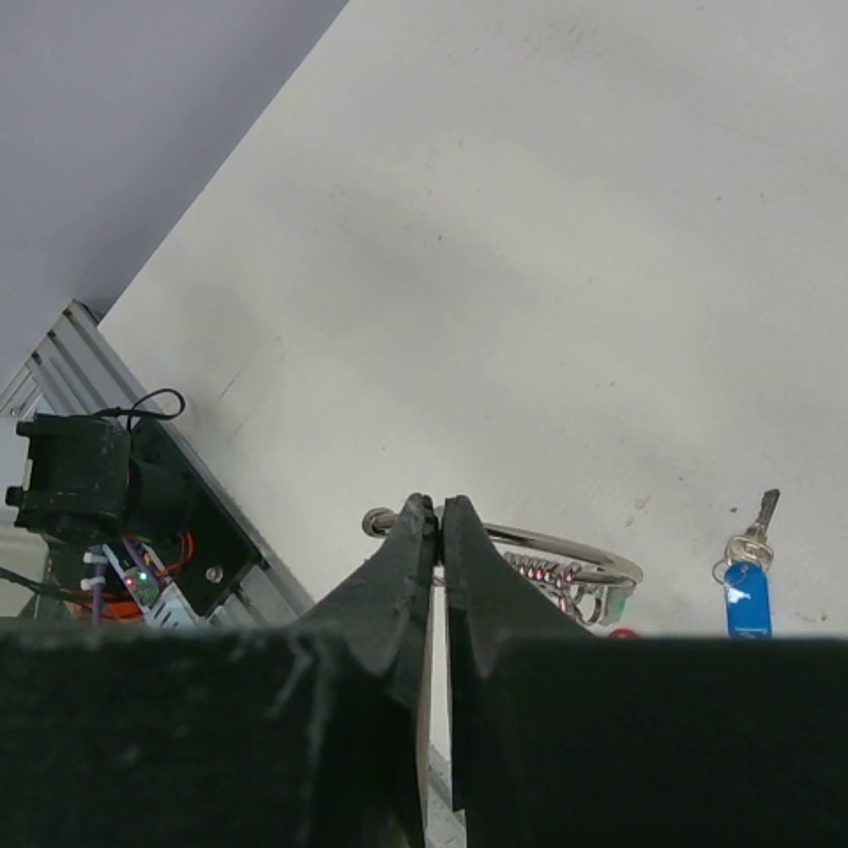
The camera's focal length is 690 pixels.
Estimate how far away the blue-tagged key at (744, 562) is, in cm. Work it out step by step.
True size ~ 2.6 cm
Edge pixels: (722, 561), (771, 564)
Apparent size = sqrt((771 - 722)**2 + (564 - 561)**2) = 49 px
Distance from the camera = focal length * true size / apparent size = 690 * 2.6 / 49 = 36.6 cm
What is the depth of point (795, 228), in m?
0.433
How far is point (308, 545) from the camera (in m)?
0.523
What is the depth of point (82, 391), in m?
0.693
